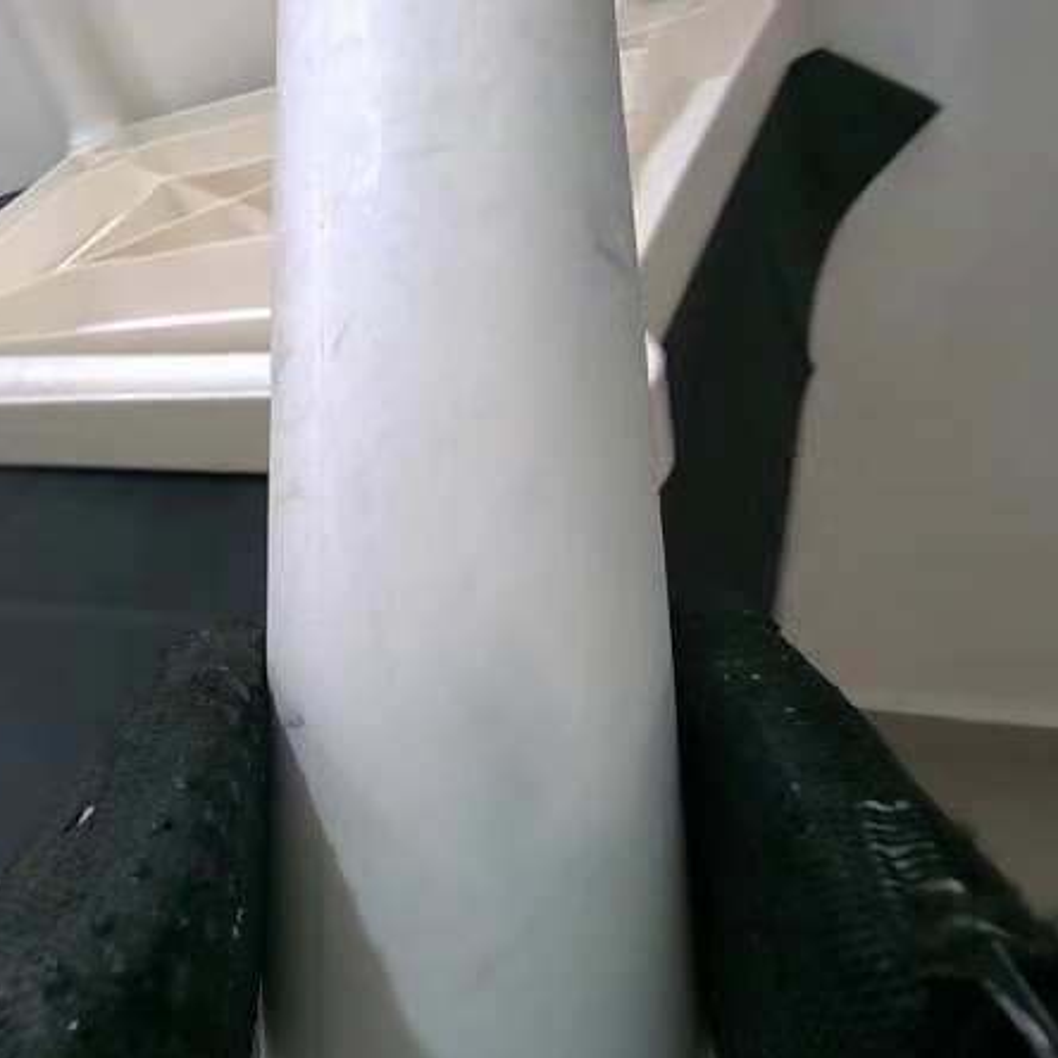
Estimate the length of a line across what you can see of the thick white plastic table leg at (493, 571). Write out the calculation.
Physical size ≈ 3.3 cm
Endpoints: (270, 571), (661, 571)
Size in the image = 661 - 270 = 391 px
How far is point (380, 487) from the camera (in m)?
0.078
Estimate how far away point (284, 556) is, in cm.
8.4
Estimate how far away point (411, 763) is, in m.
0.072
